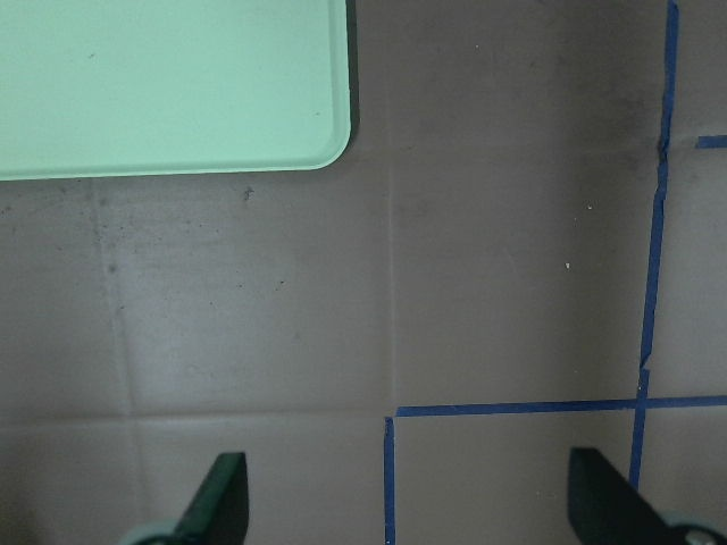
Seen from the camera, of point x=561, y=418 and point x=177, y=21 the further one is point x=561, y=418.
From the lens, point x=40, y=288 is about 47.3 cm away.
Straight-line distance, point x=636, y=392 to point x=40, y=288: 55.6 cm.
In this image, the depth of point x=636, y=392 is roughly 49.5 cm.
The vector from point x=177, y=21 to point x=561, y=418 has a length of 48.5 cm.
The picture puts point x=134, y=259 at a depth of 46.7 cm.
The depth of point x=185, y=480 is 51.5 cm.
